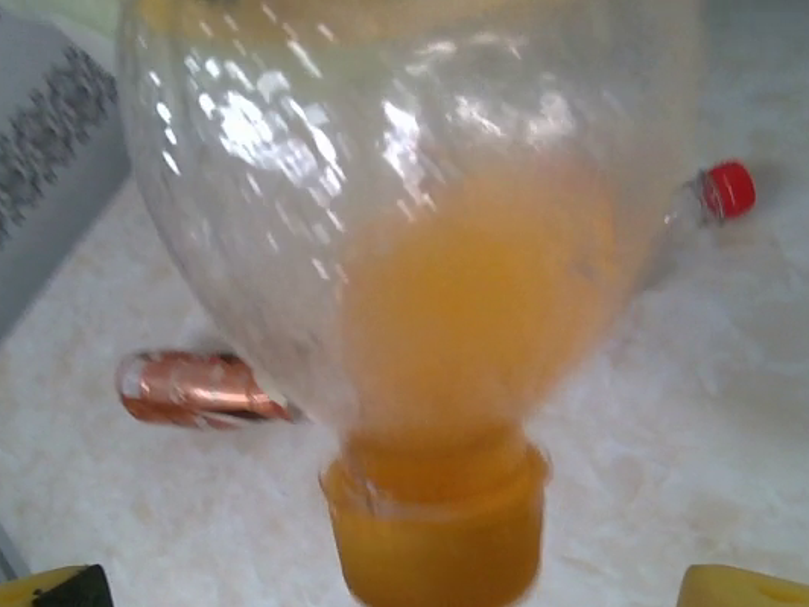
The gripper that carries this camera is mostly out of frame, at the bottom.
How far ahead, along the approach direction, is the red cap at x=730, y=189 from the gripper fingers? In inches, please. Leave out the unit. 9.9
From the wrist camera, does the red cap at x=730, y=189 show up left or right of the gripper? right
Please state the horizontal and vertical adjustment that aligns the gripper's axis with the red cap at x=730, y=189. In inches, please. 7.0 right and 0.9 up
